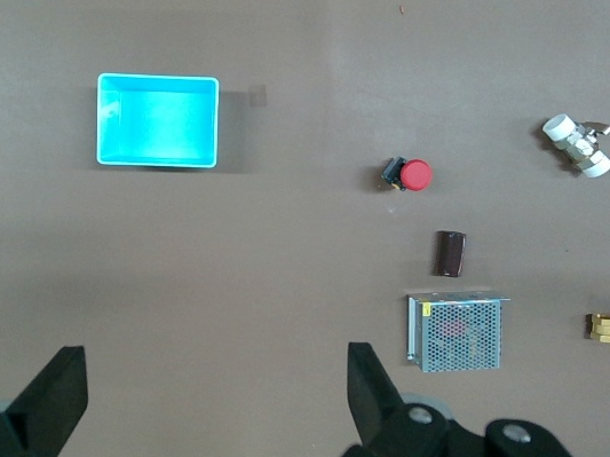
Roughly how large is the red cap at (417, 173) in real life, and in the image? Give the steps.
Actual size ≈ 4.0 cm
Endpoints: (405, 186), (427, 164)
Size in the image = √((427 − 405)² + (186 − 164)²) = 31 px
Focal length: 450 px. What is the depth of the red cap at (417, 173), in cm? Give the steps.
Distance from the camera = focal length × actual size ÷ size in the image = 450 × 4.0 ÷ 31 = 58.1 cm
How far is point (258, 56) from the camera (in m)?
0.60
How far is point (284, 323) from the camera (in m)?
0.64
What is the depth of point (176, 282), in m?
0.62
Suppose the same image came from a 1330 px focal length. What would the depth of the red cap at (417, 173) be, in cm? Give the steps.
Distance from the camera = focal length × actual size ÷ size in the image = 1330 × 4.0 ÷ 31 = 171.6 cm
